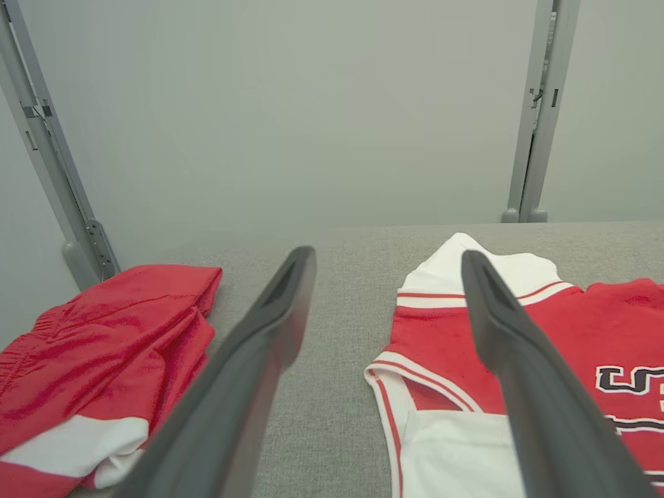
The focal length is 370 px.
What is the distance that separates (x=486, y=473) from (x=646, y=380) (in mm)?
145

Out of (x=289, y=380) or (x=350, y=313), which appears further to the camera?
(x=350, y=313)

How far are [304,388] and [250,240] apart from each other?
0.261 m

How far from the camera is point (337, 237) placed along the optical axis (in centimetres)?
46.5

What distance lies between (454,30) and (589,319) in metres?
0.609

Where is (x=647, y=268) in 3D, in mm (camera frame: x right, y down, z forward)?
(330, 21, 340)

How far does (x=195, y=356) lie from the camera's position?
27.7 centimetres

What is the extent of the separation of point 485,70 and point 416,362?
0.655 m

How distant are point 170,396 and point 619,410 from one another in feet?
0.954

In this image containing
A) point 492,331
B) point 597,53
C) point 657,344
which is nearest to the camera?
point 492,331

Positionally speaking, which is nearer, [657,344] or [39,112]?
[657,344]

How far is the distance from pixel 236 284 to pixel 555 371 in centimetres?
35.7

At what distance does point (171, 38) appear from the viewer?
71.3 centimetres

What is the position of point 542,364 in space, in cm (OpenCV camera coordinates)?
(4.0, 2.2, 6.6)

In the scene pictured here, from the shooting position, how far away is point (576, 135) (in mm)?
721

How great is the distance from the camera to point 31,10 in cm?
70.8

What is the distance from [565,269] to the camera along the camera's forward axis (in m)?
0.354

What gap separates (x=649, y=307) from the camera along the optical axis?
0.907ft

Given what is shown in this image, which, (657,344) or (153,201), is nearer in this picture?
(657,344)

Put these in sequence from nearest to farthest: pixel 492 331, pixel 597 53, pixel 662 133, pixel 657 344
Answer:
pixel 492 331 → pixel 657 344 → pixel 597 53 → pixel 662 133

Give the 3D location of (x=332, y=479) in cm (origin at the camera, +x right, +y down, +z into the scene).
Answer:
(0.1, 13.2, 21.0)

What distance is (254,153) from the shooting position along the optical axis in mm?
809

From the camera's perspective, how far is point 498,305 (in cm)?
8.1
